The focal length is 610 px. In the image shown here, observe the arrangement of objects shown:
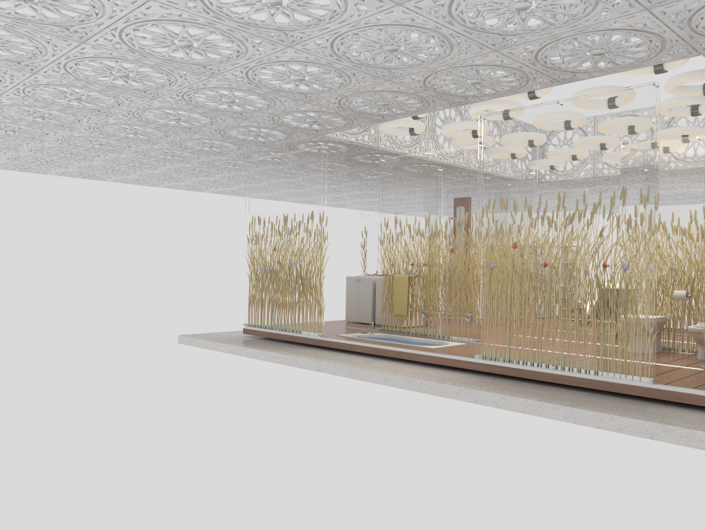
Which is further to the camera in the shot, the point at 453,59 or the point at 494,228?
the point at 494,228

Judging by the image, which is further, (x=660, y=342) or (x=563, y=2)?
(x=660, y=342)

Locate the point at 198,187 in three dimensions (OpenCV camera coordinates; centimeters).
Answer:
(-369, -184, 1463)

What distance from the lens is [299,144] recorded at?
9181mm

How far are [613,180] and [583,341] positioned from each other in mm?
1498

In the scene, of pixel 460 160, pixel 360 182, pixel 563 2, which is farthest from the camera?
pixel 360 182

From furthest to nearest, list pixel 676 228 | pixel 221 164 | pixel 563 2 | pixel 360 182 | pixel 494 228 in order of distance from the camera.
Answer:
pixel 360 182
pixel 221 164
pixel 676 228
pixel 494 228
pixel 563 2

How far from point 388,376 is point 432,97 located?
3.02 metres

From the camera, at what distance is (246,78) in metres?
6.02

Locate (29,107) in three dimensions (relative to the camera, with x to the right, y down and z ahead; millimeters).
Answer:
(-3871, -1876, 7312)

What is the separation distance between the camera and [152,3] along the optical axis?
14.2 ft

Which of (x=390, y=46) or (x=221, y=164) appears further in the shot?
(x=221, y=164)

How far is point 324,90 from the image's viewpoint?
6362 millimetres

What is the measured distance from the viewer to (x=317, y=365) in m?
7.29

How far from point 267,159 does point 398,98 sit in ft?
10.2

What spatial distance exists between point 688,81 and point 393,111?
3179 mm

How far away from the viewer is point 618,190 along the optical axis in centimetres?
547

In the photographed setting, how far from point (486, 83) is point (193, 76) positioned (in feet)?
9.45

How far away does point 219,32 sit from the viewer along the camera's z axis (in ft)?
15.9

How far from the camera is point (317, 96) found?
668cm

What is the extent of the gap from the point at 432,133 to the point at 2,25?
699 centimetres

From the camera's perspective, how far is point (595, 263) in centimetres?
560

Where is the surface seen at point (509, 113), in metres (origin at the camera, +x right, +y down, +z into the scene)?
(1.61, -1.55, 6.27)
